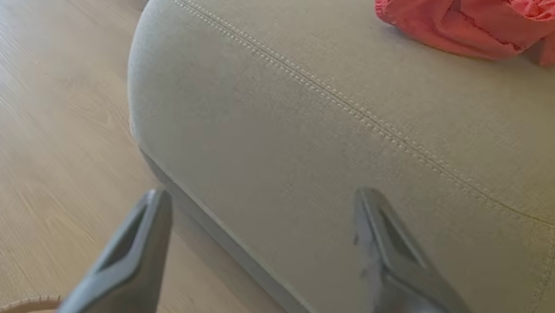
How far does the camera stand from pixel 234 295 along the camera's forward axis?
644 mm

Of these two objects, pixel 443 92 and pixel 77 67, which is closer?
pixel 443 92

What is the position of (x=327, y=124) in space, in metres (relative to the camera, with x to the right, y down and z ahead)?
(0.045, -0.029, 0.422)

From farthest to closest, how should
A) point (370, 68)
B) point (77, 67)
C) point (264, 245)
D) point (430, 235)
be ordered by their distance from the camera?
point (77, 67) > point (264, 245) > point (370, 68) > point (430, 235)

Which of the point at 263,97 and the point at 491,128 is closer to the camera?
the point at 491,128

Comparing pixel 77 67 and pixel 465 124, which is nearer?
pixel 465 124

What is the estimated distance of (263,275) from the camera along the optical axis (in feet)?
1.89

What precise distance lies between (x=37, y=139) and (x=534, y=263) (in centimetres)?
75.8

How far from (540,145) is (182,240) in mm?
494

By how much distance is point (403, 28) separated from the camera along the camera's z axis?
469mm

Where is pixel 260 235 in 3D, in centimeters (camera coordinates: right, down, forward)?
(-1.9, 8.7, 52.2)

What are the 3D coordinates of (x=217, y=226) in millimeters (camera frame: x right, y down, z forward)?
(-79, 92, 620)

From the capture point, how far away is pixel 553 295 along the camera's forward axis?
1.188 ft

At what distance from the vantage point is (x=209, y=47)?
507mm

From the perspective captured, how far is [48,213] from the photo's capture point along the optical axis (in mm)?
684

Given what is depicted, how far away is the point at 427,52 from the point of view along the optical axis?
0.46 meters

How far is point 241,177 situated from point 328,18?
193 mm

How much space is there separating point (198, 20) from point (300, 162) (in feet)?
0.67

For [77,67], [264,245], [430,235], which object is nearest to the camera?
[430,235]

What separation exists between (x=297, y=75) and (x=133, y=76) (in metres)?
0.28

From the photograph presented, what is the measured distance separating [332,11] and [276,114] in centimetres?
13.8

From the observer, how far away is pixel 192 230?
71.5 centimetres

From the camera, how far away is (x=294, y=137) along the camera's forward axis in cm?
44.6
